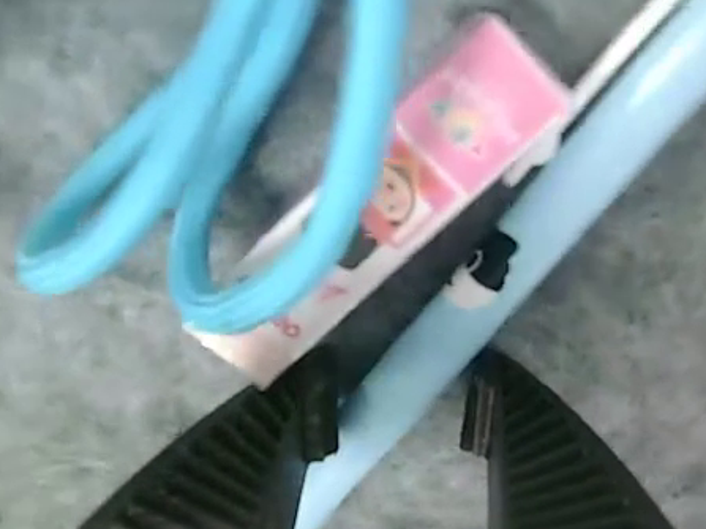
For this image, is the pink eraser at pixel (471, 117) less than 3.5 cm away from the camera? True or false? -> False.
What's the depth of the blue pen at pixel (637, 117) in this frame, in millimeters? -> Around 92 mm.
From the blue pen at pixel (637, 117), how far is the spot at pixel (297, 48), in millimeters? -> My estimate is 46 mm.
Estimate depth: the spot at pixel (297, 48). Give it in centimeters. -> Approximately 9.4 cm.
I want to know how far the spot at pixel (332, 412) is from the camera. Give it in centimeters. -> Maybe 11.3 cm.
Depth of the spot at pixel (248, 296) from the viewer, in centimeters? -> About 8.9 cm from the camera.
